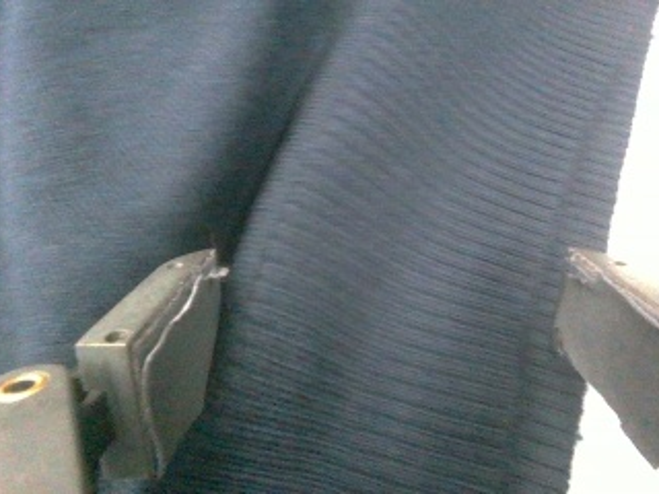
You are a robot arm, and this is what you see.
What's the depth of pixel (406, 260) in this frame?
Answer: It's 5.2 in away.
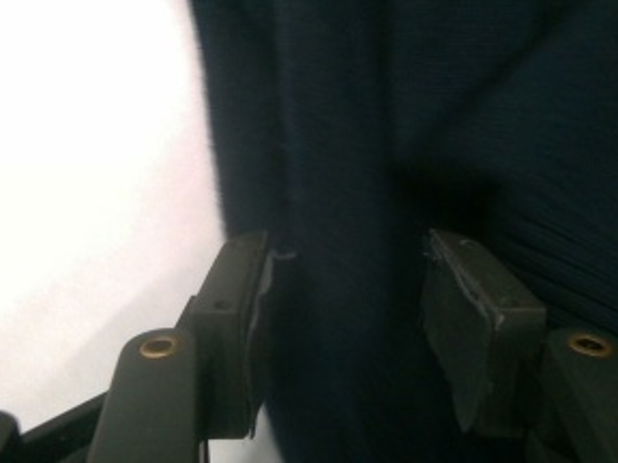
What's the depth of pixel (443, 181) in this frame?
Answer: It's 5.2 in away.
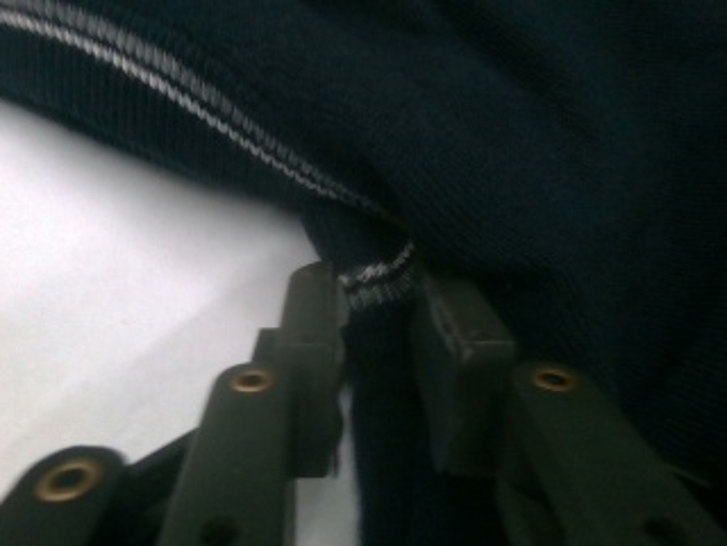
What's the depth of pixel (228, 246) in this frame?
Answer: It's 3.9 in away.
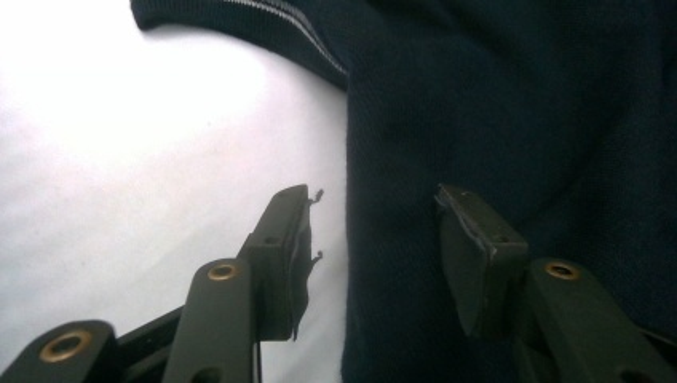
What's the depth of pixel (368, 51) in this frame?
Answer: It's 5.3 in away.
